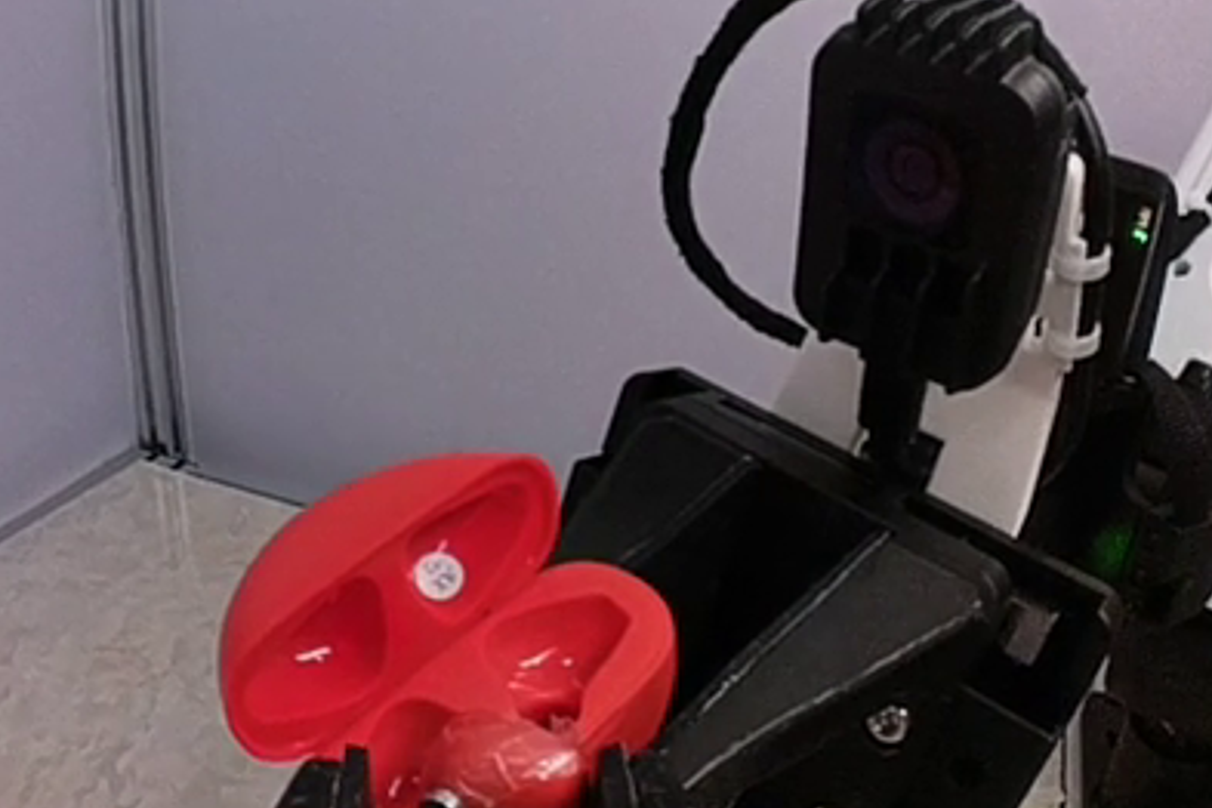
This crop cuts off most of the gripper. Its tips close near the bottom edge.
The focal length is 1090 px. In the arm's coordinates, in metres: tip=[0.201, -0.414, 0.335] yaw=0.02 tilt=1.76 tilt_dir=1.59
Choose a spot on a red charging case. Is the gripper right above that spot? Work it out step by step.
Red charging case: at (405, 609)
Going straight down, the gripper lands at: (479, 797)
Error right in the image ≈ -0.009 m
Error up in the image ≈ 0.023 m
Image right, in the arm's axes = (cos(yaw), sin(yaw)) = (cos(0.02), sin(0.02)) = (1.000, 0.020)
Image up, in the arm's axes = (-sin(yaw), cos(yaw)) = (-0.020, 1.000)
Move = error right * image right + error up * image up = -0.009 * (1.000, 0.020) + 0.023 * (-0.020, 1.000) = (-0.009, 0.023) m
New position = tip + move = (0.201, -0.414) + (-0.009, 0.023) = (0.192, -0.391) m
Length of the move = sqrt((-0.009)^2 + 0.023^2) = 0.025 m
Lined up (within 0.02 m)? 0.025 >= 0.02, so no
